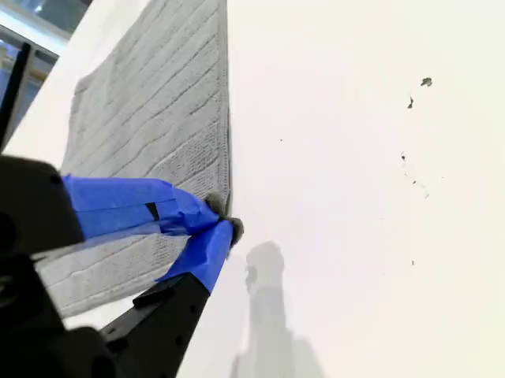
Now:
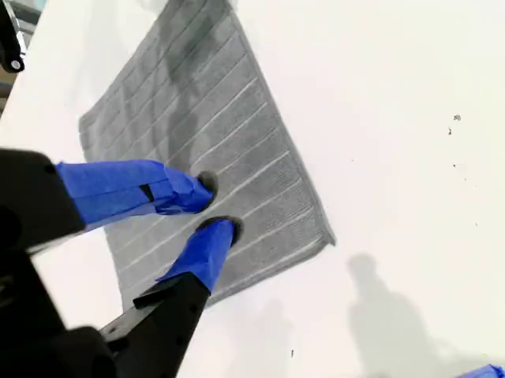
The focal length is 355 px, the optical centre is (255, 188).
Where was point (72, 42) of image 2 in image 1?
[99, 12]
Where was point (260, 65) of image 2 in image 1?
[226, 21]
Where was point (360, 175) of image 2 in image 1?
[282, 156]
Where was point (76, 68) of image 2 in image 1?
[93, 35]
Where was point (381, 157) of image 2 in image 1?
[312, 134]
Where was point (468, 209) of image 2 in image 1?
[405, 224]
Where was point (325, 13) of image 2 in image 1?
out of view
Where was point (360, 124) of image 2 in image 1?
[301, 88]
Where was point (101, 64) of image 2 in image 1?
[109, 30]
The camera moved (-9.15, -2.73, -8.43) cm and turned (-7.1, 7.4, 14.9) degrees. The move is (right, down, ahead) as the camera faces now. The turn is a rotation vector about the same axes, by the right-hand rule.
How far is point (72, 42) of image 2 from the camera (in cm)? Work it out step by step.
Same point in image 1: (99, 12)
Lens distortion: small
With the camera's turn undone = (99, 12) rotated by (7.1, -7.4, -14.9) degrees = (-26, -2)
Parallax in x = -26 − 72 = -98 px
Pixels from centre = -26 − 255 = -281 px
Depth = (focal length × move right − pixels from centre × move ahead) ÷ parallax = (355 × (-9.15) − (-281) × (-8.43)) ÷ (-98) = (-3248.25 − 2368.83) ÷ (-98) = -5617.08 ÷ (-98) = 57.3 cm
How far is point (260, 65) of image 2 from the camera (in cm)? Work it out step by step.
Same point in image 1: (226, 21)
Lens distortion: small
With the camera's turn undone = (226, 21) rotated by (7.1, -7.4, -14.9) degrees = (123, -21)
Parallax in x = 123 − 260 = -137 px
Pixels from centre = 123 − 255 = -132 px
Depth = (focal length × move right − pixels from centre × move ahead) ÷ parallax = (355 × (-9.15) − (-132) × (-8.43)) ÷ (-137) = (-3248.25 − 1112.76) ÷ (-137) = -4361.01 ÷ (-137) = 31.8 cm
